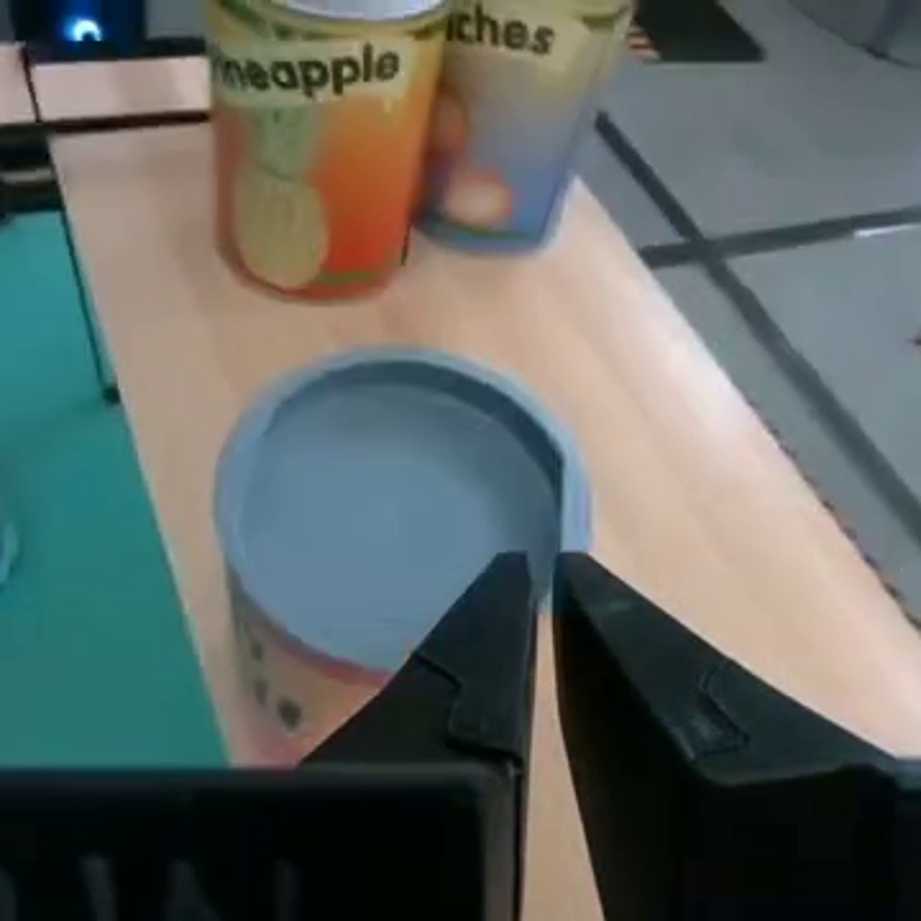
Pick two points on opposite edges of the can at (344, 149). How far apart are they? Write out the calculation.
Physical size ≈ 5.9 cm
Opposite edges: (216, 149), (420, 149)
Size in pixels = 420 - 216 = 204 px
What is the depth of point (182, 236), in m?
0.28
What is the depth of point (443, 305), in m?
0.29
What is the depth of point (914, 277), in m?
2.02
